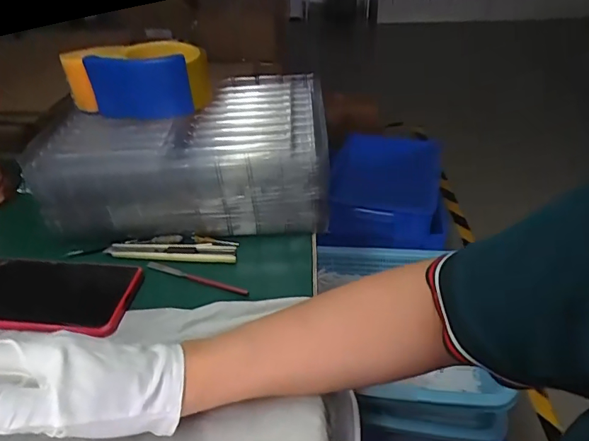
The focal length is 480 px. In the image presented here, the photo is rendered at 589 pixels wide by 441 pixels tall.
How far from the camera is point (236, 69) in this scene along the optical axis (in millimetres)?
1236

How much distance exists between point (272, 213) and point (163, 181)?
106 millimetres

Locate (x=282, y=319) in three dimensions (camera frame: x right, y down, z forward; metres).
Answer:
(-0.009, 0.070, 0.337)

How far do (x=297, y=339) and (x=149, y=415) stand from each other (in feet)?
0.338

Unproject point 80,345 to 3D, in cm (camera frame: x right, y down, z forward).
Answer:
(-12.1, 7.1, 27.1)

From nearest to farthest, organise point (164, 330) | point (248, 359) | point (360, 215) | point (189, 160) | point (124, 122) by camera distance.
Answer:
point (248, 359), point (164, 330), point (189, 160), point (124, 122), point (360, 215)

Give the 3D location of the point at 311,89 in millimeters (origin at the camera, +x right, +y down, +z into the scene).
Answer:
(19, -146, 532)

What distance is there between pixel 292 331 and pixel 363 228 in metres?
0.971

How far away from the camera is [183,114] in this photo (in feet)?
1.534

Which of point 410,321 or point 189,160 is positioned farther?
point 189,160

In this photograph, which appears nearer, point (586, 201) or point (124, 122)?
point (586, 201)

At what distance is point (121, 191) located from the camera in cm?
43.7

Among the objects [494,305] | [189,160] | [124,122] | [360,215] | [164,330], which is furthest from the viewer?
[360,215]

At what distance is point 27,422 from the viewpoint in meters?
0.238

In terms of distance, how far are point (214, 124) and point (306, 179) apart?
0.112 m

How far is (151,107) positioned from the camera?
0.467 meters

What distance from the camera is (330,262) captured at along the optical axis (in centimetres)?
86.0

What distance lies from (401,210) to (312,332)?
3.226 ft

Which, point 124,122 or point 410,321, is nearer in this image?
point 410,321

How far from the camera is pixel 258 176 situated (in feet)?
1.421

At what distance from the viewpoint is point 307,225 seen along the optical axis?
47.4 cm

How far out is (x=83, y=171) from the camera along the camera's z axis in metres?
0.422

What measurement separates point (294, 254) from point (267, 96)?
181mm
